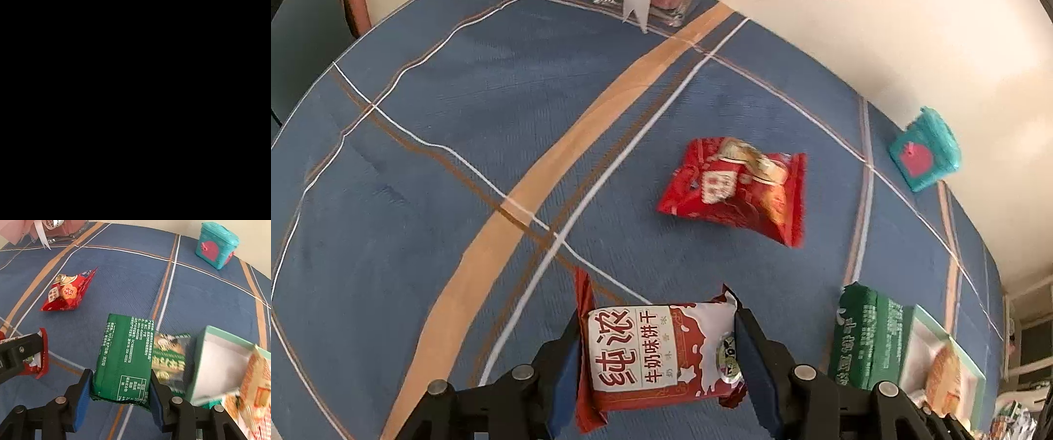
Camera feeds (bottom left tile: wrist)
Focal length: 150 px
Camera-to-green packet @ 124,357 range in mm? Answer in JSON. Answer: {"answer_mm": 104}
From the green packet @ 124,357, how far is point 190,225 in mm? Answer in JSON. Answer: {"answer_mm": 388}
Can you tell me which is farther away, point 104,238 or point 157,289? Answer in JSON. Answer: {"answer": "point 104,238"}
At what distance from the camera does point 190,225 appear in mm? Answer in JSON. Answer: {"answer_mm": 293}
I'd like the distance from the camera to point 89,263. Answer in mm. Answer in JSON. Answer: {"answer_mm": 236}
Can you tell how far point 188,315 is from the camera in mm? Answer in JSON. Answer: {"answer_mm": 196}
